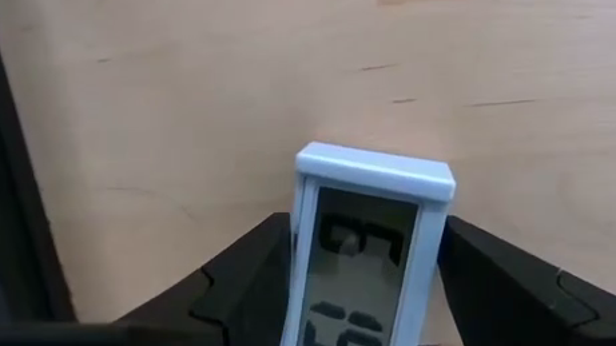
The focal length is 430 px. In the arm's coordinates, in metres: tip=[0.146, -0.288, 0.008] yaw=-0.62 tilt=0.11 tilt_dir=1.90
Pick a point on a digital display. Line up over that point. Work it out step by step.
Digital display: pixel (364, 222)
Where the gripper would land: (364, 233)
Error right in the picture ≈ -0.001 m
Error up in the picture ≈ 0.009 m
Picture right, in the arm's axes = (cos(yaw), sin(yaw)) = (cos(-0.62), sin(-0.62)) = (0.814, -0.581)
Picture up, in the arm's axes = (-sin(yaw), cos(yaw)) = (0.581, 0.814)
Move = error right × picture right + error up × picture up = -0.001 × (0.814, -0.581) + 0.009 × (0.581, 0.814) = (0.004, 0.008) m
Goal = tip + move = (0.146, -0.288) + (0.004, 0.008) = (0.150, -0.280) m
Distance to move = √(0.004² + 0.008²) = 0.009 m
Lined up to begin with (within 0.02 m)? 0.009 < 0.02, so yes
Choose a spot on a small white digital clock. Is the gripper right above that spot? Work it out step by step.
Small white digital clock: pixel (372, 195)
Where the gripper would land: (364, 233)
Error right in the picture ≈ 0.001 m
Error up in the picture ≈ 0.016 m
Picture right, in the arm's axes = (cos(yaw), sin(yaw)) = (cos(-0.62), sin(-0.62)) = (0.814, -0.581)
Picture up, in the arm's axes = (-sin(yaw), cos(yaw)) = (0.581, 0.814)
Move = error right × picture right + error up × picture up = 0.001 × (0.814, -0.581) + 0.016 × (0.581, 0.814) = (0.010, 0.012) m
Goal = tip + move = (0.146, -0.288) + (0.010, 0.012) = (0.156, -0.276) m
Distance to move = √(0.010² + 0.012²) = 0.016 m
Lined up (within 0.02 m)? 0.016 < 0.02, so yes
